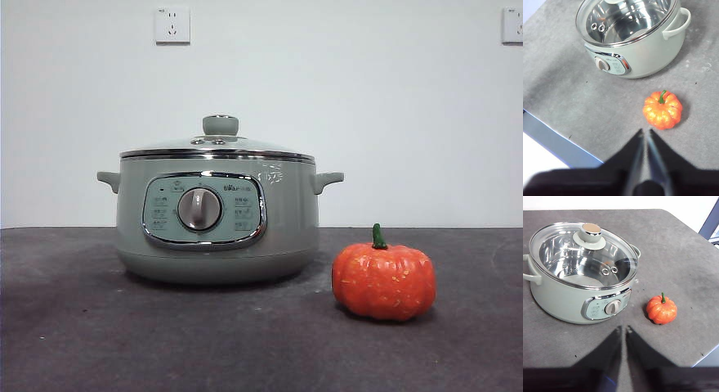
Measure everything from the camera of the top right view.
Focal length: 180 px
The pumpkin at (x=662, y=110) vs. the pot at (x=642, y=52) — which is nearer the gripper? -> the pumpkin
